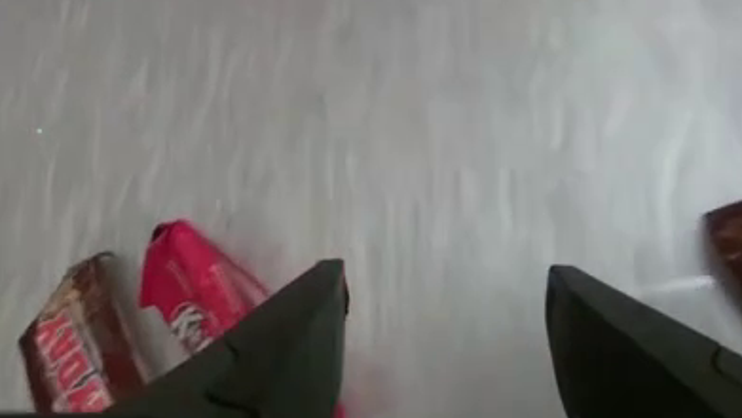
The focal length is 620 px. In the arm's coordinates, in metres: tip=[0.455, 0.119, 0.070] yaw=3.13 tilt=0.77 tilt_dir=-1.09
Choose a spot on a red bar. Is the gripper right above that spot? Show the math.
Red bar: at (205, 301)
Where the gripper would land: (535, 314)
Error right in the image ≈ -0.092 m
Error up in the image ≈ 0.005 m
Image right, in the arm's axes = (cos(yaw), sin(yaw)) = (cos(3.13), sin(3.13)) = (-1.000, 0.012)
Image up, in the arm's axes = (-sin(yaw), cos(yaw)) = (-0.012, -1.000)
Move = error right × image right + error up × image up = -0.092 × (-1.000, 0.012) + 0.005 × (-0.012, -1.000) = (0.092, -0.006) m
Goal = tip + move = (0.455, 0.119) + (0.092, -0.006) = (0.547, 0.113) m
Length of the move = √(0.092² + (-0.006)²) = 0.092 m
Lined up (within 0.02 m)? 0.092 ≥ 0.02, so no
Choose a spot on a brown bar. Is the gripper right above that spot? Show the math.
Brown bar: at (71, 352)
Where the gripper would land: (535, 314)
Error right in the image ≈ -0.137 m
Error up in the image ≈ -0.010 m
Image right, in the arm's axes = (cos(yaw), sin(yaw)) = (cos(3.13), sin(3.13)) = (-1.000, 0.012)
Image up, in the arm's axes = (-sin(yaw), cos(yaw)) = (-0.012, -1.000)
Move = error right × image right + error up × image up = -0.137 × (-1.000, 0.012) + (-0.010) × (-0.012, -1.000) = (0.137, 0.008) m
Goal = tip + move = (0.455, 0.119) + (0.137, 0.008) = (0.592, 0.127) m
Length of the move = √(0.137² + 0.008²) = 0.137 m
Lined up (within 0.02 m)? 0.137 ≥ 0.02, so no
